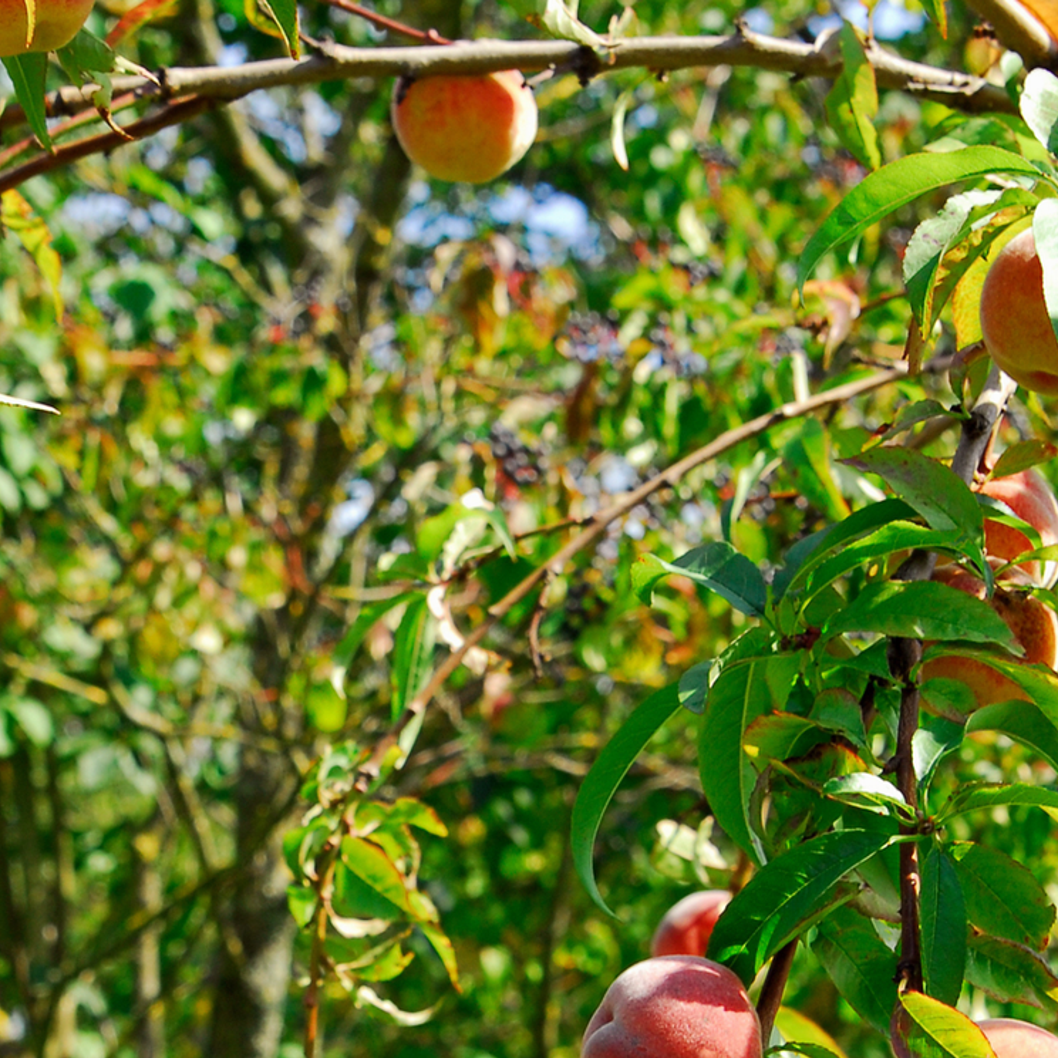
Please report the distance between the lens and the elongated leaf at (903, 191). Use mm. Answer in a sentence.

I'd estimate 869 mm.

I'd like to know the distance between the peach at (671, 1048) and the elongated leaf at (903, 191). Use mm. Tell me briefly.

roughly 336 mm

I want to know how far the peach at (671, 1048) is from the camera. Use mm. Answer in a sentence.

It's about 822 mm away.

